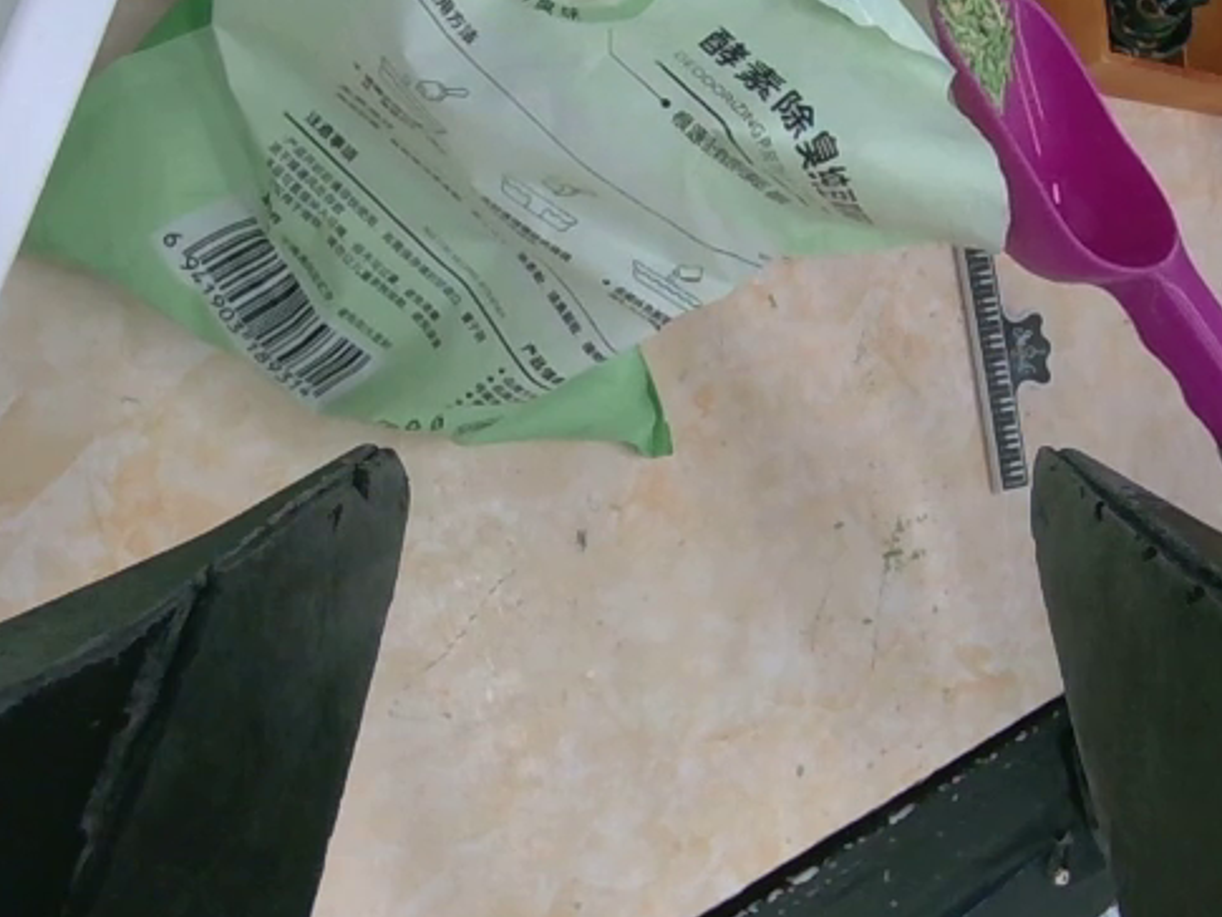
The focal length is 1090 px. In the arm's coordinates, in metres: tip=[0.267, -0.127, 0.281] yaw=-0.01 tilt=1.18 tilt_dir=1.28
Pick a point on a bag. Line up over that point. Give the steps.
Bag: pixel (563, 109)
Going straight down, the gripper lands at: (268, 536)
Error right in the image ~ 0.029 m
Error up in the image ~ 0.105 m
Image right, in the arm's axes = (cos(yaw), sin(yaw)) = (cos(-0.01), sin(-0.01)) = (1.000, -0.010)
Image up, in the arm's axes = (-sin(yaw), cos(yaw)) = (0.010, 1.000)
Move = error right * image right + error up * image up = 0.029 * (1.000, -0.010) + 0.105 * (0.010, 1.000) = (0.030, 0.105) m
Target = tip + move = (0.267, -0.127) + (0.030, 0.105) = (0.297, -0.022) m
Distance to move = sqrt(0.030**2 + 0.105**2) = 0.109 m
Lined up before the move (within 0.02 m)? 0.109 >= 0.02, so no
